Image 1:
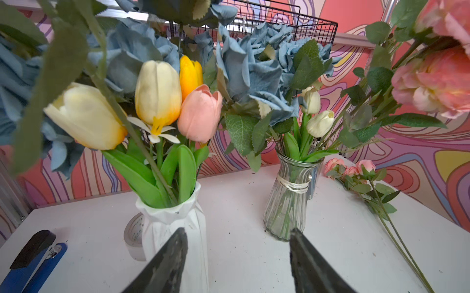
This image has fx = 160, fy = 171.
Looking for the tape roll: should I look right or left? left
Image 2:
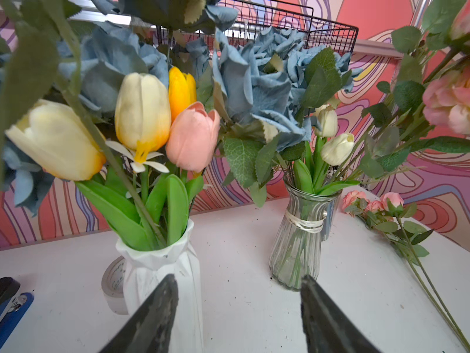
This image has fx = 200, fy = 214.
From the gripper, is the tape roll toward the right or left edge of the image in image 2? left
